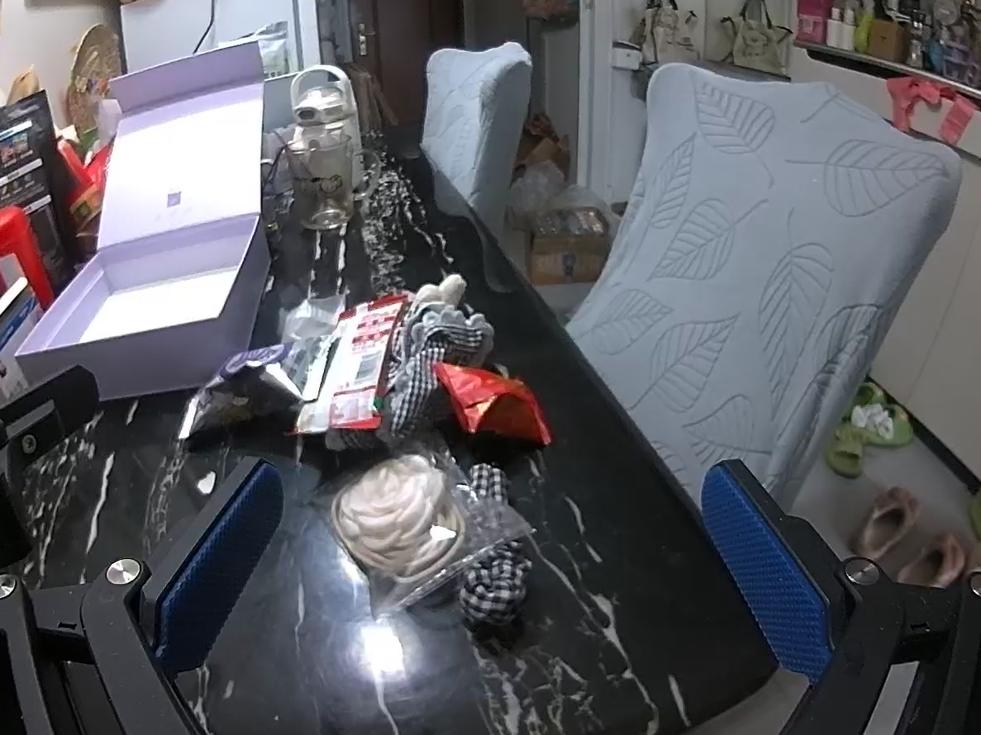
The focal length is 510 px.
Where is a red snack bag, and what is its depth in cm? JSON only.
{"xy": [487, 402], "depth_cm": 29.0}
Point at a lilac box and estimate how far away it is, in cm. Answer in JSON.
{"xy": [165, 301], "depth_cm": 47.4}
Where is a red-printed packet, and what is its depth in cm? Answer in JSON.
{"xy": [349, 398], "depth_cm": 28.2}
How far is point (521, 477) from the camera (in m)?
0.290
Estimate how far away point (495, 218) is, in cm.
81.9
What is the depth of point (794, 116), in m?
0.483
